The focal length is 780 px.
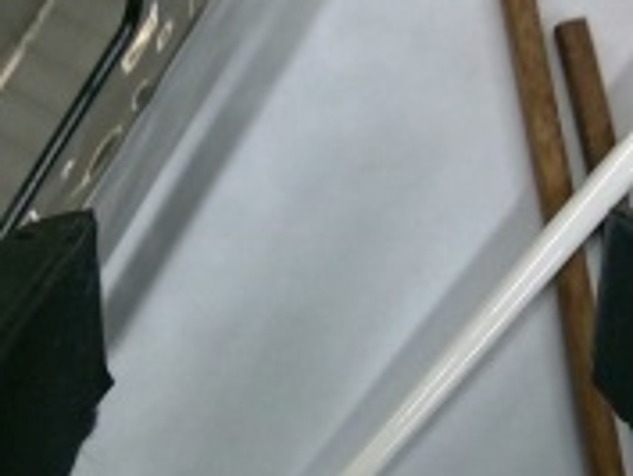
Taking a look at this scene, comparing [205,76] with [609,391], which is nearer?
[609,391]

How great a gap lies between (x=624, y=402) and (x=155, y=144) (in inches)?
4.52

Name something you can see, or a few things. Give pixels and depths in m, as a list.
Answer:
- white chopstick [527,273]: 0.169 m

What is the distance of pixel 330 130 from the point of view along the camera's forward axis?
0.173 metres

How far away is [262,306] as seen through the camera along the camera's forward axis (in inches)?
6.71

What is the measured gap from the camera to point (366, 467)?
16.7 cm

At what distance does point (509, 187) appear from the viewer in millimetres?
171

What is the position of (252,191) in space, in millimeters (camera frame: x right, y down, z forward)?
(-15, -11, 173)

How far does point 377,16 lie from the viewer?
175 millimetres

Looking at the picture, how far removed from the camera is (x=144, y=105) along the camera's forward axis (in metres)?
0.171

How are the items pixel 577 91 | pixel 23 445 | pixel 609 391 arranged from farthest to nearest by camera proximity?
pixel 577 91 > pixel 609 391 > pixel 23 445

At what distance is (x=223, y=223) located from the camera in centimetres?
17.2

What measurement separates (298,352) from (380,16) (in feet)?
0.255

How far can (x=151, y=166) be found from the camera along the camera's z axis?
0.571 ft

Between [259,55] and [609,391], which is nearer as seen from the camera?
[609,391]

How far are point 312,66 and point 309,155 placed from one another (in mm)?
21

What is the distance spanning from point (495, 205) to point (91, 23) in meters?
0.100

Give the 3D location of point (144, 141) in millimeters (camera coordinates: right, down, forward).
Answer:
(-39, -22, 175)
